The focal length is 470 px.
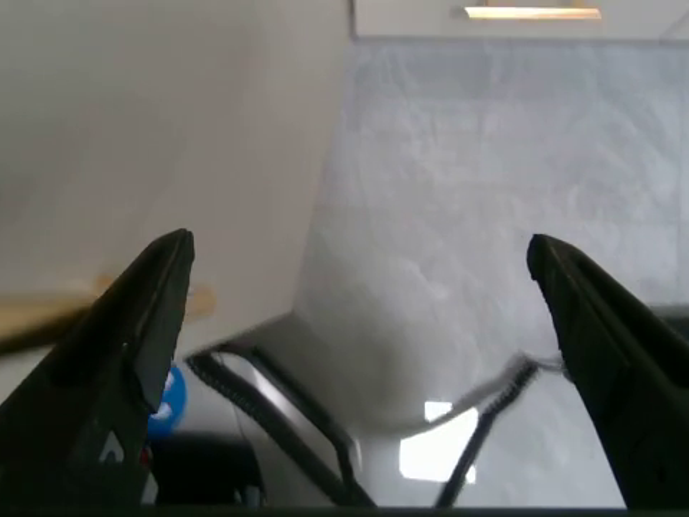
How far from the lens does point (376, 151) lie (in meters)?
0.747

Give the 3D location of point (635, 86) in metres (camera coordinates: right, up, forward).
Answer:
(0.447, 0.264, 0.731)

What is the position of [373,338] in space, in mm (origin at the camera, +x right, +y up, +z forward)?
(46, -126, 748)

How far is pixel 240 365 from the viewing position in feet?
1.717

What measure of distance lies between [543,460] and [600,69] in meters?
0.621

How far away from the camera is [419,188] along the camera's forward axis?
2.441ft

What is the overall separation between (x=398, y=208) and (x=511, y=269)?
198 mm

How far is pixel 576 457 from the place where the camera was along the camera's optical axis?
76.0 centimetres

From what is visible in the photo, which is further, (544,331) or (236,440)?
(544,331)

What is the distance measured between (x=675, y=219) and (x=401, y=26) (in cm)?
51.9

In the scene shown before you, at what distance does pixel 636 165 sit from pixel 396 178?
36.8cm

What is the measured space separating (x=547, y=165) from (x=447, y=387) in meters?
0.379

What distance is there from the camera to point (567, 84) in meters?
0.734

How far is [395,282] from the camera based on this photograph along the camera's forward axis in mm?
749

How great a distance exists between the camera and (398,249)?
0.748m

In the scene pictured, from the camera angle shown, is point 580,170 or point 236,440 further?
point 580,170

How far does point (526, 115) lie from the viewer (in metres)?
0.737

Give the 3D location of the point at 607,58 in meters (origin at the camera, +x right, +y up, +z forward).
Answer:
(0.407, 0.310, 0.733)

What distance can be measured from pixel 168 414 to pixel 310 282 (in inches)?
12.14

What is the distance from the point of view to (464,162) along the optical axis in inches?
29.13
